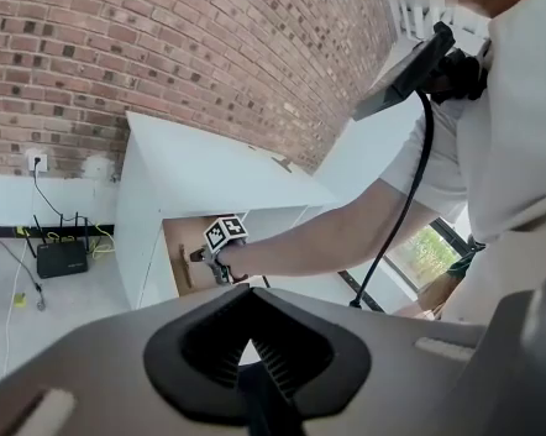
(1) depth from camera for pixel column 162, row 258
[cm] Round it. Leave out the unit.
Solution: 43
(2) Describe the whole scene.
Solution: A person in a white top reaches toward an opening in a white cabinet, with a device bearing a black-and-white patterned marker cube near their hand. Behind the cabinet is a brick wall, and a black box with antennas sits on the floor to the left. Part of a grey and black gripper fills the bottom of the view.
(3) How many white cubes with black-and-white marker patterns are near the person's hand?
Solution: One.
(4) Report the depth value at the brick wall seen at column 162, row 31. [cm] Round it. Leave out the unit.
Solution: 44
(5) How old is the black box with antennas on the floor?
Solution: Can't tell from the photo.
